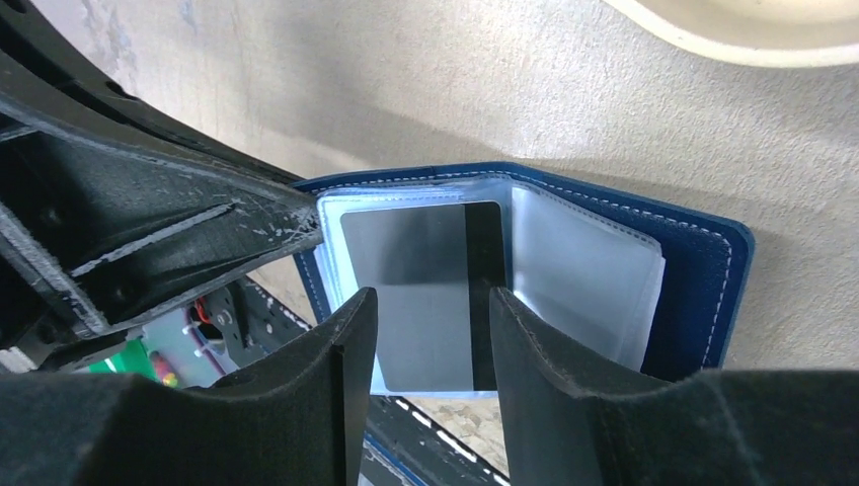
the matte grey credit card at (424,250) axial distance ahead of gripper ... 15 mm.
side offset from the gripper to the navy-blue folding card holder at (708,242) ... Right by 71 mm.
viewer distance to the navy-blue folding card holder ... 113 mm.
